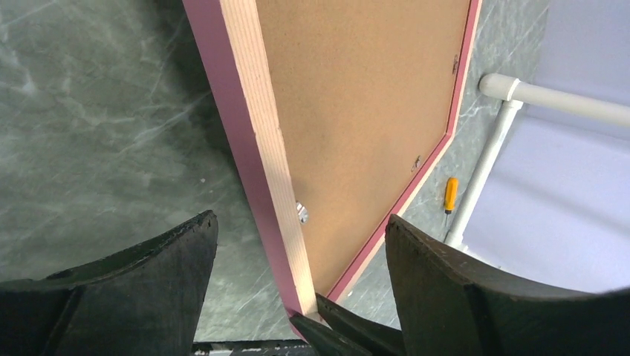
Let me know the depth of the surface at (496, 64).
I'd estimate 513 millimetres.
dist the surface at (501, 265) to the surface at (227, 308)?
That's roughly 764 millimetres.
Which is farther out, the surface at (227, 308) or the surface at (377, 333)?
The surface at (227, 308), by depth.
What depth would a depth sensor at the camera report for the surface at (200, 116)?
The camera is 180 millimetres from the surface at (200, 116).
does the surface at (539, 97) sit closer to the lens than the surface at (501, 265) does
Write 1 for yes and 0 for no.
1
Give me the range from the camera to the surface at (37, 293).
Roughly 51 millimetres.
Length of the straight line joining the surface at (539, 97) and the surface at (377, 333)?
Around 414 millimetres.
